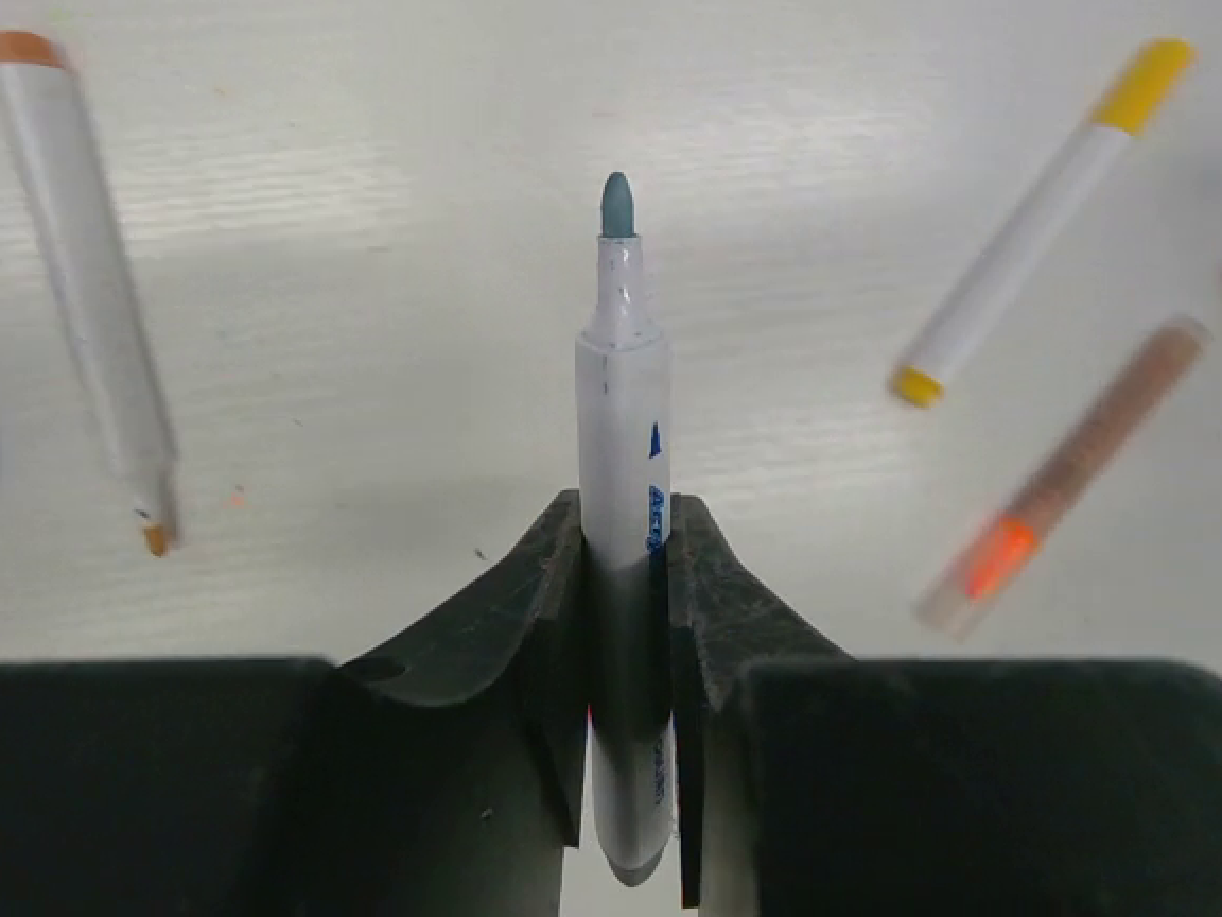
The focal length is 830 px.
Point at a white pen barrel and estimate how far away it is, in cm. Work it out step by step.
Pixel: (39, 94)
Edges: (32, 65), (141, 473)
Apparent size = √((141 − 32)² + (473 − 65)²) = 422 px
True size ≈ 8.8 cm
Depth = focal length × true size ÷ apparent size = 830 × 8.8 ÷ 422 = 17.3 cm
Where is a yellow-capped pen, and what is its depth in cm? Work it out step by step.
Pixel: (991, 285)
Edges: (904, 400), (1177, 39)
Apparent size = √((1177 − 904)² + (400 − 39)²) = 453 px
True size ≈ 12.7 cm
Depth = focal length × true size ÷ apparent size = 830 × 12.7 ÷ 453 = 23.3 cm
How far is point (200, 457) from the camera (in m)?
0.19
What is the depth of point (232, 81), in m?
0.18
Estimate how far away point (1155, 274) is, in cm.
24.6
